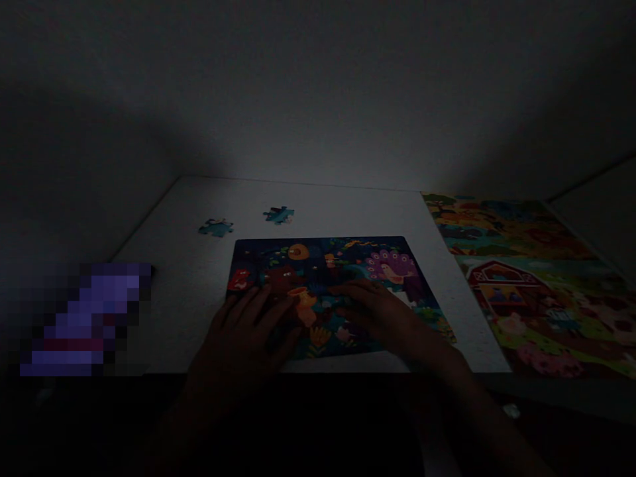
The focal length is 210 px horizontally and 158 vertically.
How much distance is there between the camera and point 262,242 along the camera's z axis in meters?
0.36

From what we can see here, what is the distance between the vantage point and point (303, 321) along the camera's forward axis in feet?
0.91

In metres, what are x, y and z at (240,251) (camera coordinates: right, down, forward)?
(-0.131, 0.031, 0.349)

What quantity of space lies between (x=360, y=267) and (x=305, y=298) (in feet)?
0.37

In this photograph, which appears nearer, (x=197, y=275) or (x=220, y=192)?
(x=197, y=275)

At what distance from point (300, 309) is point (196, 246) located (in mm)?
223

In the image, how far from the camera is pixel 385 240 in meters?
0.39

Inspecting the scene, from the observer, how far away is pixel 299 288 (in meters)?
0.31

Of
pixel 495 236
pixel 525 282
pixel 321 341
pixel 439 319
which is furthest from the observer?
pixel 495 236

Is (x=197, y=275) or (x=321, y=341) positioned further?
(x=197, y=275)

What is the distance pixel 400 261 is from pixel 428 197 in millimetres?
264

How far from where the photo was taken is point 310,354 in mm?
252

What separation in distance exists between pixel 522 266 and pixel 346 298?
355 millimetres

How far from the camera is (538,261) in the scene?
39.2 centimetres

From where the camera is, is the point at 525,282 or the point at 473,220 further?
the point at 473,220

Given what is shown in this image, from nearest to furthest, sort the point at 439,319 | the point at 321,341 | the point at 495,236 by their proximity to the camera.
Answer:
the point at 321,341, the point at 439,319, the point at 495,236

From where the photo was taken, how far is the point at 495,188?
520 mm

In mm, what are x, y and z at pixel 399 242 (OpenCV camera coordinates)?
(156, 10, 391)

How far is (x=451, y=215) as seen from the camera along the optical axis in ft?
1.50

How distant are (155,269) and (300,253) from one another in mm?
223

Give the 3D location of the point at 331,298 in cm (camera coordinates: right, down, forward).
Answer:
(1.9, 11.5, 29.4)

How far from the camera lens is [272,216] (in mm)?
410

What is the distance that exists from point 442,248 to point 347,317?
0.836 feet
